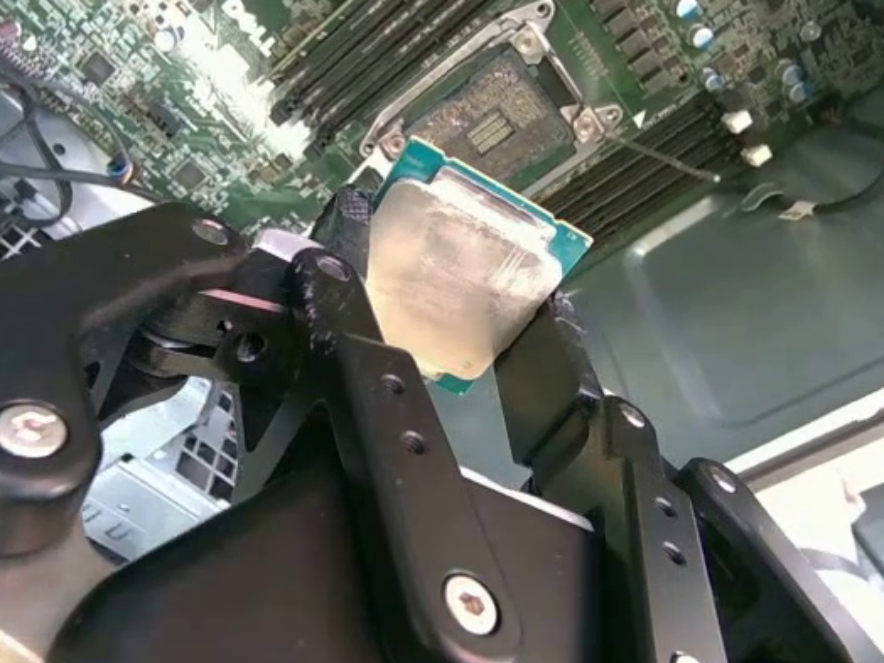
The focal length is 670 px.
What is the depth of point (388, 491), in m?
0.070
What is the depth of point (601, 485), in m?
0.100
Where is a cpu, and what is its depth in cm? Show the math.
Pixel: (461, 280)
Edge pixels: (371, 224), (530, 319)
Apparent size = sqrt((530 - 371)^2 + (319 - 224)^2) = 185 px
Actual size ≈ 4.0 cm
Distance from the camera = focal length * actual size / apparent size = 670 * 4.0 / 185 = 14.5 cm
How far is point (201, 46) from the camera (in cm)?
28.2
